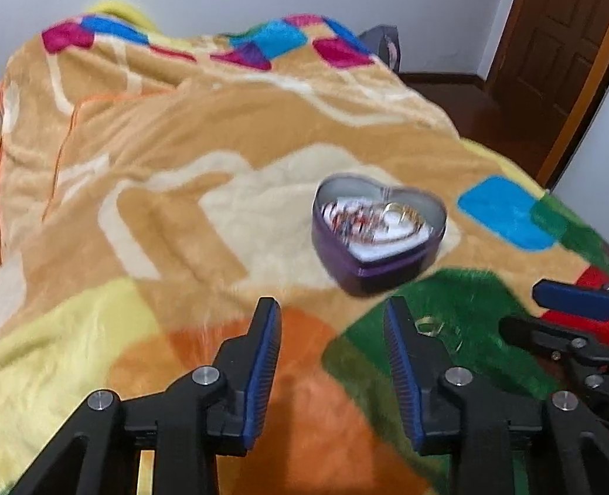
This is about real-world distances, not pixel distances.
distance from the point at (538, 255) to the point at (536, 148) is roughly 176.5 cm
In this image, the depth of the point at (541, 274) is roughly 24.2 cm.
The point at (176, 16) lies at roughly 112.9 cm from the camera.
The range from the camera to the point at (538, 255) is 26.1 cm.
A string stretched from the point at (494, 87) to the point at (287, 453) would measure 233.3 cm.
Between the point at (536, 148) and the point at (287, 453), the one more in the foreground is the point at (287, 453).
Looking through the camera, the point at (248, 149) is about 31.9 cm away.
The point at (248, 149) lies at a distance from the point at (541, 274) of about 27.6 cm.
